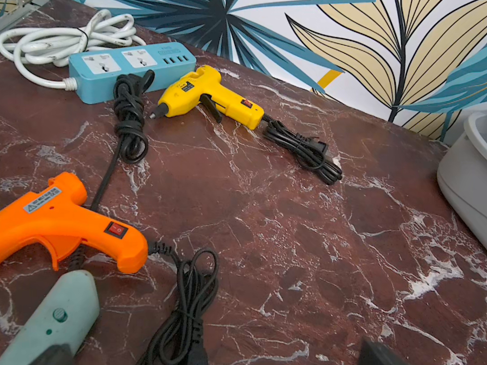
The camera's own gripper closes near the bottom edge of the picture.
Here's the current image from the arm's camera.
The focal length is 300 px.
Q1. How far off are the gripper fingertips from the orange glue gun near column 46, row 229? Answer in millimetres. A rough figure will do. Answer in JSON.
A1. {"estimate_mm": 181}

